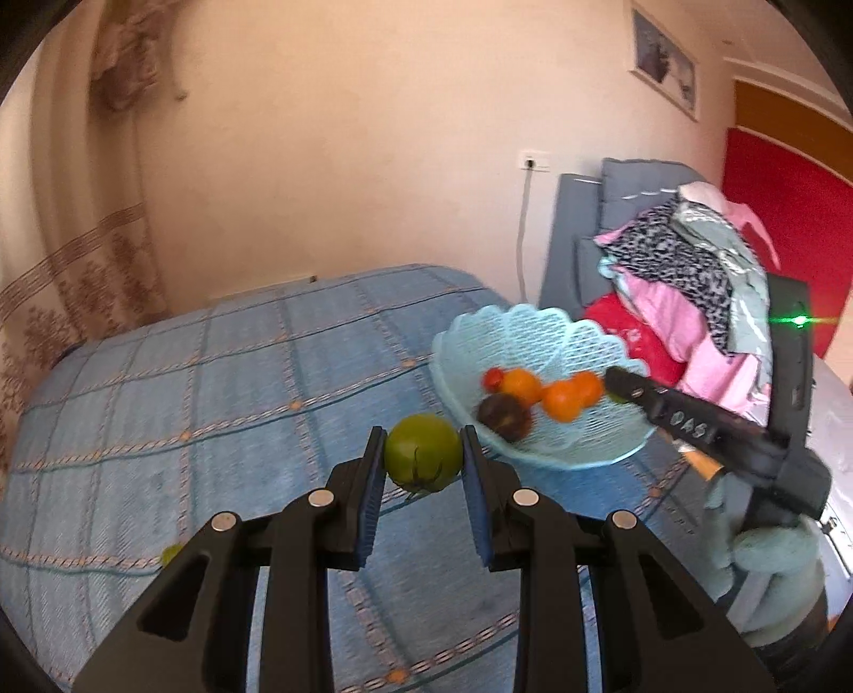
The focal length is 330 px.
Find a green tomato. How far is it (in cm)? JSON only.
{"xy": [425, 446], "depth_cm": 10.2}
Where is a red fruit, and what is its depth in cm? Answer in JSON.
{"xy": [493, 376], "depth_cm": 31.5}
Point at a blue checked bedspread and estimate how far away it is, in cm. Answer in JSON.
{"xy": [161, 427], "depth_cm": 25.9}
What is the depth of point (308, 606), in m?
0.041
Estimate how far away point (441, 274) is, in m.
0.557
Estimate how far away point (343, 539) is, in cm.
6.3
